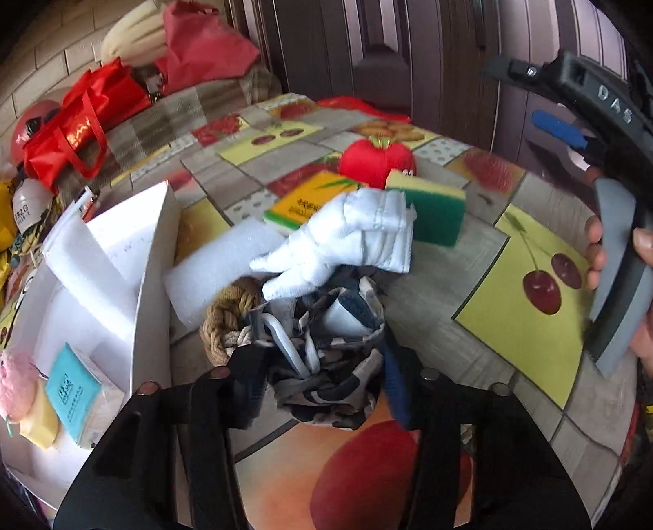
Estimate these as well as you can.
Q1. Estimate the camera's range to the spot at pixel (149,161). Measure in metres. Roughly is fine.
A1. ~0.40 m.

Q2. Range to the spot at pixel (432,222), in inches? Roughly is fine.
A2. ~6 in.

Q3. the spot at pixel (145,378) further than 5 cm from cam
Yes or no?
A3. Yes.

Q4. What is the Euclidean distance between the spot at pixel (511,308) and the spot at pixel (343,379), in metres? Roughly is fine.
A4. ~0.12 m.

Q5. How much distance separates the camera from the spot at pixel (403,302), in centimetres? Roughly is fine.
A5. ~14 cm.

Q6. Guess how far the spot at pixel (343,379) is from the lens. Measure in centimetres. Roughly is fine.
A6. ~9 cm.

